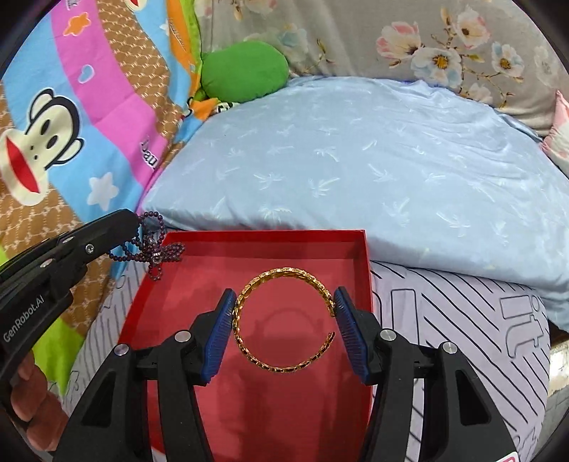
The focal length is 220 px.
distance from the surface at (393, 326) to the red box at (270, 239)?
Options: 6.2 inches | 13.6 inches
Answer: 6.2 inches
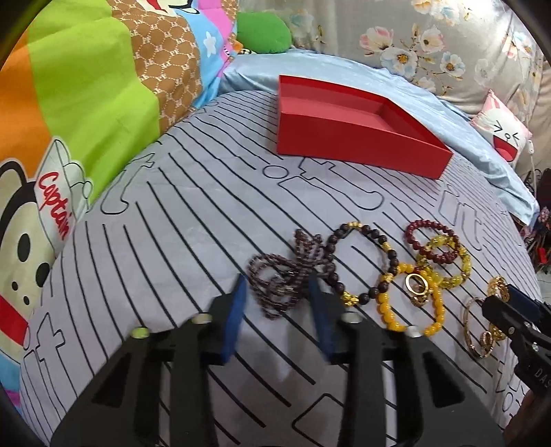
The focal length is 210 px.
distance from the grey striped bedspread at (172, 220) to the surface at (305, 261)?
Options: 6.8 inches | 4.1 inches
Answer: 4.1 inches
